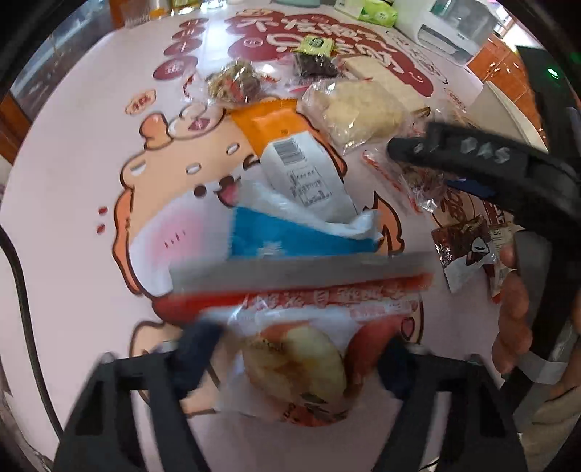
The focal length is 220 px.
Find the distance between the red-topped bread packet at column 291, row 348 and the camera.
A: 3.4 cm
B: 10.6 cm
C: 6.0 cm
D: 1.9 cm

C

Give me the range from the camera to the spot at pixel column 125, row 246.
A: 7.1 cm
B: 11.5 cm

B

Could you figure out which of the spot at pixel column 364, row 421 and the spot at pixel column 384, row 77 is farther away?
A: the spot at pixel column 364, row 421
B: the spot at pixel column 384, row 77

B

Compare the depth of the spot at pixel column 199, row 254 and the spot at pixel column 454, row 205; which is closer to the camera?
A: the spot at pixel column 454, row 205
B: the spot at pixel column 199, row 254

B

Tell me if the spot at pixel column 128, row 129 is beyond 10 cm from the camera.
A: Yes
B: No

A

